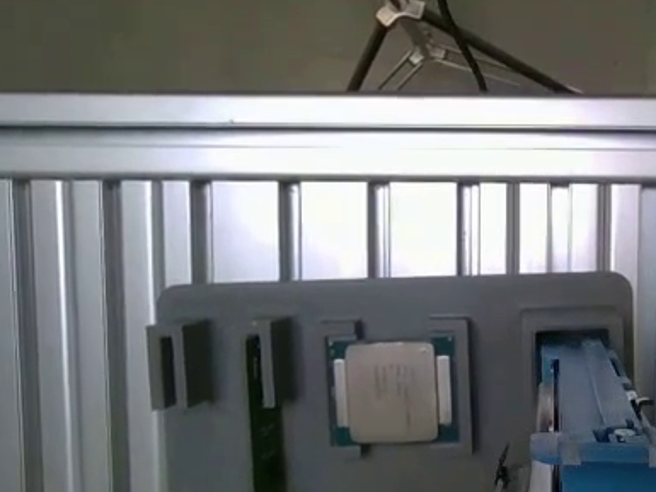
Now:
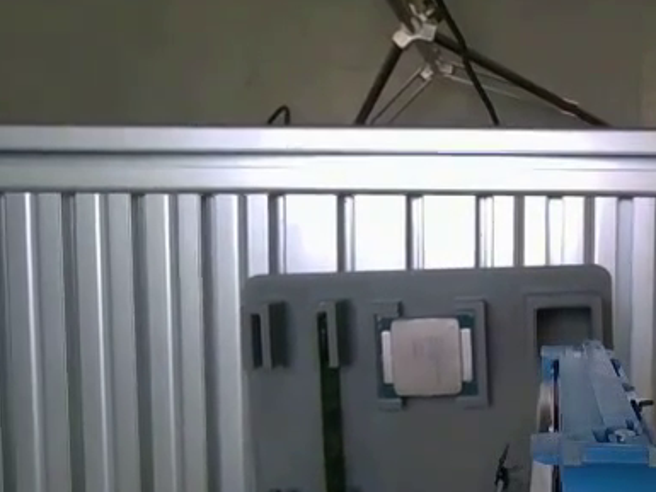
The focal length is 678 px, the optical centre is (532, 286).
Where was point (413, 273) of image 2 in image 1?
[375, 282]
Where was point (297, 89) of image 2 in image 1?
[275, 78]
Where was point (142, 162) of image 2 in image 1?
[27, 140]
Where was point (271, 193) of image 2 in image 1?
[194, 179]
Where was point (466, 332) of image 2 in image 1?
[443, 360]
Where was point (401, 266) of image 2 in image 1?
[362, 274]
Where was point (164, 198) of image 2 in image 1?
[56, 185]
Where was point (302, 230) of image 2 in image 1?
[235, 228]
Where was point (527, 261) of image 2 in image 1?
[523, 268]
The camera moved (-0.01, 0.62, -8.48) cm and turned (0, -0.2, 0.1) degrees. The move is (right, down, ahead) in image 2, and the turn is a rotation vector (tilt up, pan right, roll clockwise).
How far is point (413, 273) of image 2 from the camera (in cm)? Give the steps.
Match in image 1: (375, 282)
Lens distortion: small
With the camera's turn undone = (375, 282) rotated by (0, 0.2, -0.1) degrees = (377, 282)
Disparity in x = 377 − 413 = -36 px
Pixels from centre = 377 − 532 = -155 px
Depth = (focal length × move right − pixels from centre × move ahead) / disparity = (678 × (-0.01) − (-155) × (-8.48)) / (-36) = (-6.78 − 1314.4) / (-36) = -1321.18 / (-36) = 36.7 cm
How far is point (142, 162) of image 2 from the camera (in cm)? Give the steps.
Match in image 1: (27, 140)
Lens distortion: too large to triangulate
Depth by eye ≈ 37.6 cm
